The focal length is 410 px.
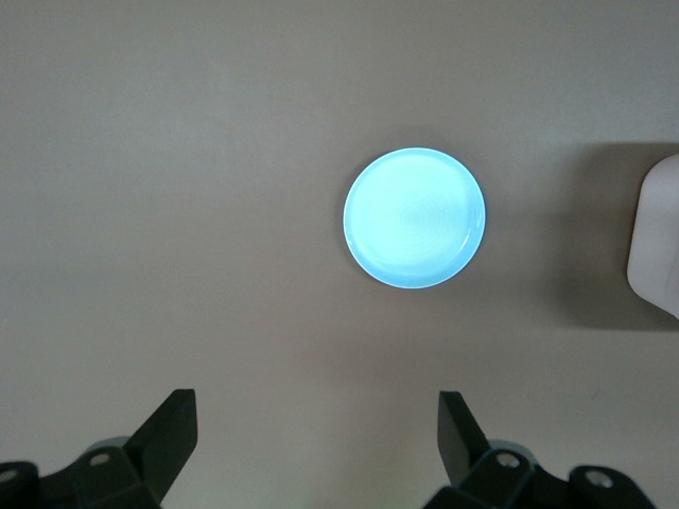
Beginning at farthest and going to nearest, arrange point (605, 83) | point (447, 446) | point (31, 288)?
point (31, 288) → point (605, 83) → point (447, 446)

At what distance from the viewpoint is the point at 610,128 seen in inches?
20.80

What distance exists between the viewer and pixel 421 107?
1.737 feet

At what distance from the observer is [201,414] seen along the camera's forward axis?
632 millimetres

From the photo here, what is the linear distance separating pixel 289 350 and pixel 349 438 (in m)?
0.17

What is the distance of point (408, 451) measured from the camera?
63.7cm

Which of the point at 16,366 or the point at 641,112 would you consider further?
the point at 16,366

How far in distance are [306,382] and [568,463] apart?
1.402 ft

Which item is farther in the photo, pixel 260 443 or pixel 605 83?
pixel 260 443

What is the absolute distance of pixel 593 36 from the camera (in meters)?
0.51

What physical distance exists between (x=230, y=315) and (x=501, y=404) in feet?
1.39

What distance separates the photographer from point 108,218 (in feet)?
1.87

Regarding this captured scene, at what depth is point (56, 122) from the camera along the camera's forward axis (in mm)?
545

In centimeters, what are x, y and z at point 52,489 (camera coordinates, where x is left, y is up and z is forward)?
(7.3, -5.8, 10.3)

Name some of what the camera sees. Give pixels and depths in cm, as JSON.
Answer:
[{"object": "box", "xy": [658, 238], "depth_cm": 48.5}, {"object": "blue plate", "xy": [416, 218], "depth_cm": 55.5}]

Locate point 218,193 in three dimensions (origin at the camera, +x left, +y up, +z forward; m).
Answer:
(0.170, 0.089, 0.560)

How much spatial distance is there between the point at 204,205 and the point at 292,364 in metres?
0.26

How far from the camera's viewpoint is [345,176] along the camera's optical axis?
551 mm
